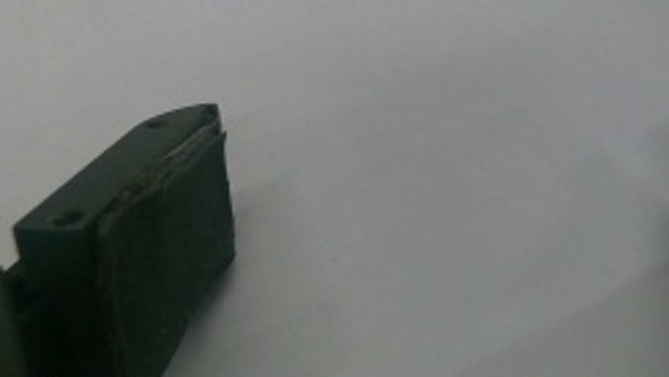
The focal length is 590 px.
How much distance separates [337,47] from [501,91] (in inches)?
1.46

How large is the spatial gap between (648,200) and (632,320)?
24 millimetres

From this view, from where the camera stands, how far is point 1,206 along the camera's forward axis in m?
0.118

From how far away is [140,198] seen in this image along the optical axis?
0.074 m

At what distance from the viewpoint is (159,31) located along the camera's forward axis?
0.451 feet

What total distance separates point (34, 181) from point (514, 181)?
90mm

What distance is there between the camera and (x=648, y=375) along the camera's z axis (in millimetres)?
89

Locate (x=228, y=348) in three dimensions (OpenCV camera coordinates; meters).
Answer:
(-0.016, 0.025, 0.100)

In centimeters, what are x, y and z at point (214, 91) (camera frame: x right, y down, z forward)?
(-2.4, -2.0, 12.7)

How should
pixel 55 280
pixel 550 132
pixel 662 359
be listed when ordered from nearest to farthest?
pixel 55 280, pixel 662 359, pixel 550 132

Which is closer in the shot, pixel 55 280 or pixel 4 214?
pixel 55 280

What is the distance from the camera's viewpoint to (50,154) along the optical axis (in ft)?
0.403

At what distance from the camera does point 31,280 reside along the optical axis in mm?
69

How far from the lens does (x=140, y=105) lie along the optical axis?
0.417 feet

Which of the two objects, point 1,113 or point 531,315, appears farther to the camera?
point 1,113

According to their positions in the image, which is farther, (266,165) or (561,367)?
(266,165)

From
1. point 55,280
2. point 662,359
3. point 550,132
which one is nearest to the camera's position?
point 55,280

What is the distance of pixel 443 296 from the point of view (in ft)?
0.327

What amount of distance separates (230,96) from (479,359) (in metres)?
0.071

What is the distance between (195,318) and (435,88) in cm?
6.3

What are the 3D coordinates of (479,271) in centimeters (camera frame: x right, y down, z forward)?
(2.5, 1.4, 10.1)

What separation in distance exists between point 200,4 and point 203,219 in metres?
0.071

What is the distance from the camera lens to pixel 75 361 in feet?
0.236
